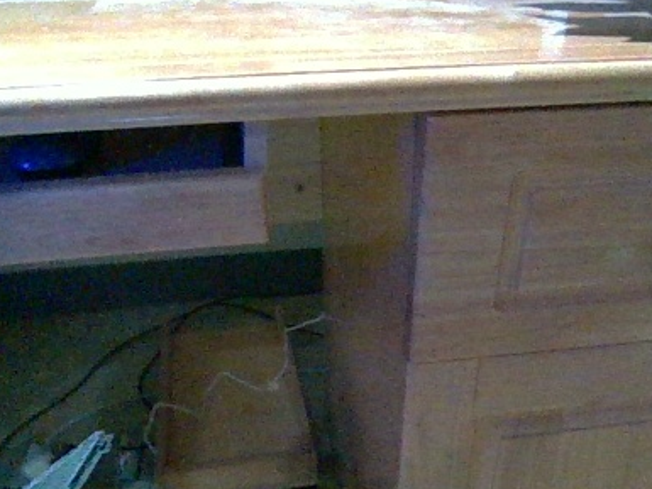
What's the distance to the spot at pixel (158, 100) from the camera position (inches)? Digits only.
15.5

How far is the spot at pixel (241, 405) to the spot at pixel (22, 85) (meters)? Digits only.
0.765

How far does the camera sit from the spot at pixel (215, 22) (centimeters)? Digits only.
61.1

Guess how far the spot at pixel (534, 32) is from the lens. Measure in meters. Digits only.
0.536

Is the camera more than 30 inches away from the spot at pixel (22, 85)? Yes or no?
No

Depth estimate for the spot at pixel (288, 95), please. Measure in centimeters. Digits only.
40.5

